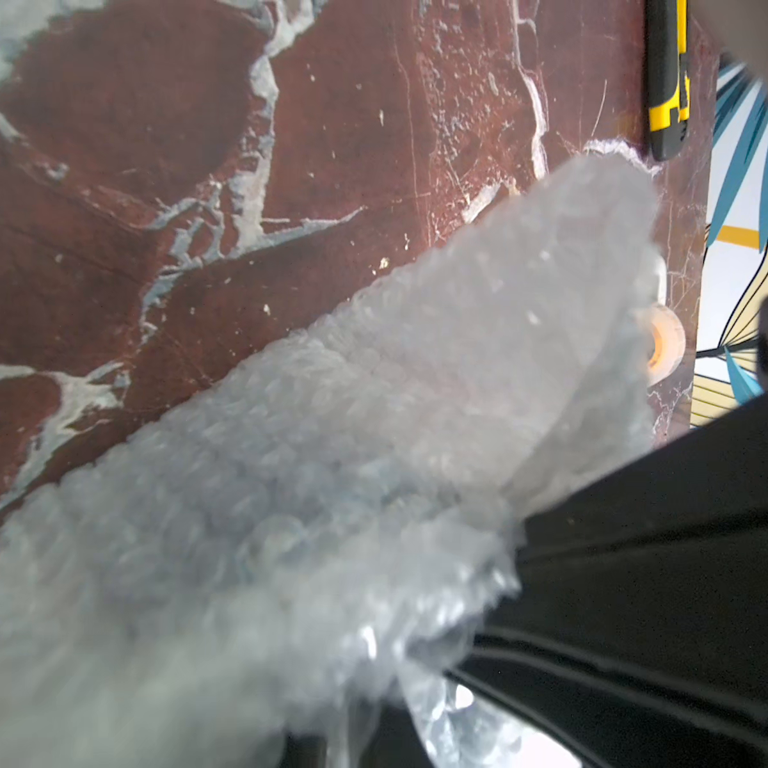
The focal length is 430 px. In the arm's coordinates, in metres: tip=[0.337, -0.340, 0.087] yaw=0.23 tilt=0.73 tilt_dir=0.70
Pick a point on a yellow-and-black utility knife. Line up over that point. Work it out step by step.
Yellow-and-black utility knife: at (661, 100)
Going straight down, the gripper lands at: (214, 513)
Offset right in the image ≈ 0.316 m
Offset up in the image ≈ 0.194 m
Image right, in the arm's axes = (cos(yaw), sin(yaw)) = (cos(0.23), sin(0.23)) = (0.974, 0.228)
Image up, in the arm's axes = (-sin(yaw), cos(yaw)) = (-0.228, 0.974)
Move = offset right × image right + offset up × image up = 0.316 × (0.974, 0.228) + 0.194 × (-0.228, 0.974) = (0.264, 0.261) m
Goal = tip + move = (0.337, -0.340) + (0.264, 0.261) = (0.601, -0.079) m
Length of the move = √(0.264² + 0.261²) = 0.371 m
Already lined up (within 0.02 m)? 0.371 ≥ 0.02, so no
